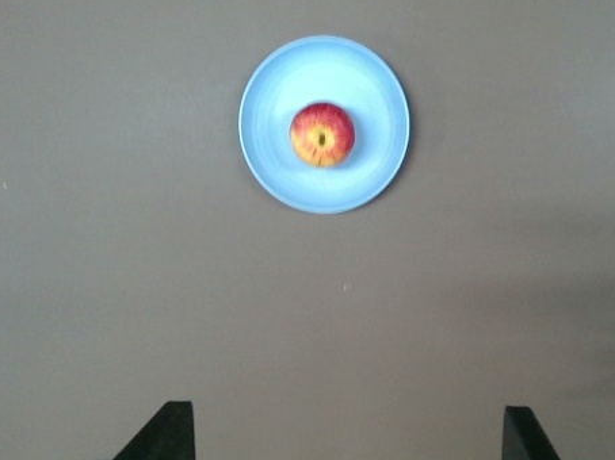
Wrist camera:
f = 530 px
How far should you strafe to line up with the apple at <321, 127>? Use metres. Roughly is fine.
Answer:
0.06 m left
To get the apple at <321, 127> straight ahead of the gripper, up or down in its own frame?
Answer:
up
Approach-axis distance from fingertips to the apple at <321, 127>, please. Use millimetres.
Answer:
414 mm
